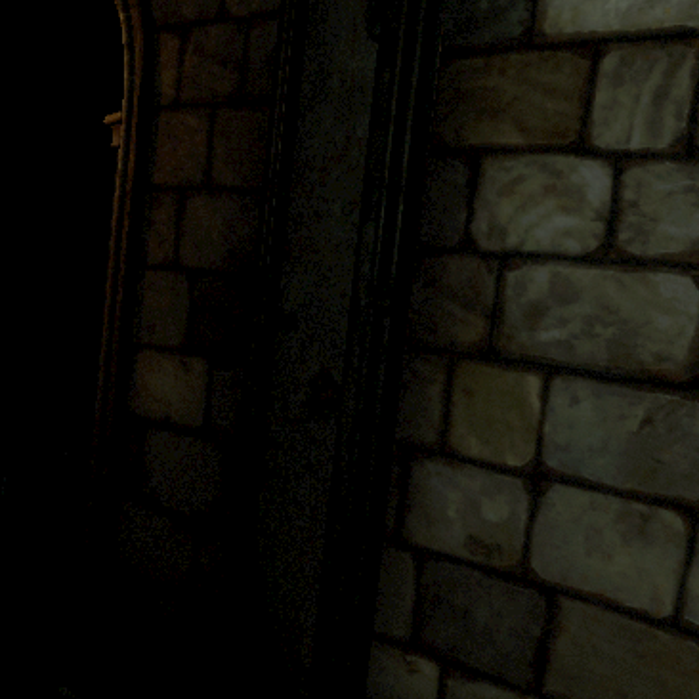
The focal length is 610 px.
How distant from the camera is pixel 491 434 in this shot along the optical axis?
2305mm

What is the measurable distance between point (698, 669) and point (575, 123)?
1762 mm

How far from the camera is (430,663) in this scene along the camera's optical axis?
8.00 feet

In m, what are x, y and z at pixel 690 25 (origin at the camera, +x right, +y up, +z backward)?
(1.03, 1.02, -2.02)

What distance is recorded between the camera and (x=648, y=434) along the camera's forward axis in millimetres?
2164

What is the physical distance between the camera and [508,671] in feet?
7.71

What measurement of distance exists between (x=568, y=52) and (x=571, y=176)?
1.37 ft

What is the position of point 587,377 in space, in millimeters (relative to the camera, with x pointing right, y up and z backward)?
(759, -75, -2198)

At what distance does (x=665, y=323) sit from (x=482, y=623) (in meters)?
1.21

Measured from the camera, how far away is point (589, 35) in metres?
2.10

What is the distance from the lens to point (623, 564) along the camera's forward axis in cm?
222

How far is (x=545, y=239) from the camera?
2.21 m

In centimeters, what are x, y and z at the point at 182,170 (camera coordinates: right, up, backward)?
(-75, 80, -257)

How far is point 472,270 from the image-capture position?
7.49 feet

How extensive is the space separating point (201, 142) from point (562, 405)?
175cm

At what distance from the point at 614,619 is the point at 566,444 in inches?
22.7

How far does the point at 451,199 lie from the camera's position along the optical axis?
2.28 meters

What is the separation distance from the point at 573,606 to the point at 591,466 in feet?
1.57
